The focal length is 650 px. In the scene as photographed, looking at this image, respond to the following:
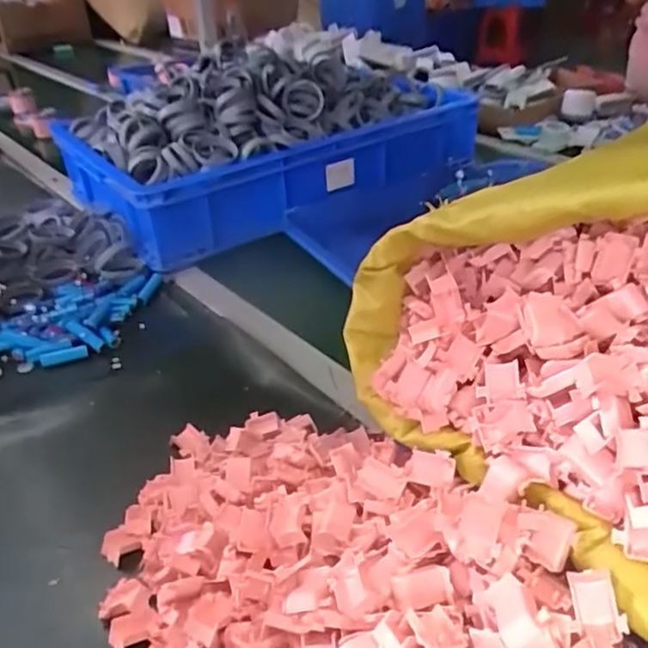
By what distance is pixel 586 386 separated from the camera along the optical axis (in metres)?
0.356

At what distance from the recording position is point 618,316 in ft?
1.274

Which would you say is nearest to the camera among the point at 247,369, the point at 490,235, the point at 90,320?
the point at 490,235

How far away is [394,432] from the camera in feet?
1.497

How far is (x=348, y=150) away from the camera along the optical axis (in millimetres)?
969

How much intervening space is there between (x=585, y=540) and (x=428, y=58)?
142.4cm

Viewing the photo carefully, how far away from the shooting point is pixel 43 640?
2.045 ft

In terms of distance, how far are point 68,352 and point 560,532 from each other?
565 millimetres

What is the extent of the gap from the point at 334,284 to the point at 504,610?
53.6 centimetres

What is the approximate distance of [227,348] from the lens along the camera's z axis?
0.719 metres

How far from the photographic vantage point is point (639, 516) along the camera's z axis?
1.095ft

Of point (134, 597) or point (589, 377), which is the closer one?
point (589, 377)

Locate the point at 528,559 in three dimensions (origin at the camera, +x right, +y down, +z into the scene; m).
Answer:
(0.112, 0.128, 0.357)

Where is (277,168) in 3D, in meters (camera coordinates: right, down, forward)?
(-0.065, -0.215, 0.901)

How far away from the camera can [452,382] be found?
43.2cm

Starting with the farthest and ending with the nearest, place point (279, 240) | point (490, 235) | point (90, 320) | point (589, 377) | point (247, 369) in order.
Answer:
point (279, 240) → point (90, 320) → point (247, 369) → point (490, 235) → point (589, 377)

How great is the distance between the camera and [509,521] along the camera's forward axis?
0.349 metres

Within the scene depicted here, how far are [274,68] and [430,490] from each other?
2.677 ft

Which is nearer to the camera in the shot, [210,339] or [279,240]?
[210,339]

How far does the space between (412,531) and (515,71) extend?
1182 millimetres

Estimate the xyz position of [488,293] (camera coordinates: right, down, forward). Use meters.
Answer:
(0.113, -0.021, 0.449)

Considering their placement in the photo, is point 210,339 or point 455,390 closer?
point 455,390

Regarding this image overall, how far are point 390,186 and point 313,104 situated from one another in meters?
0.176
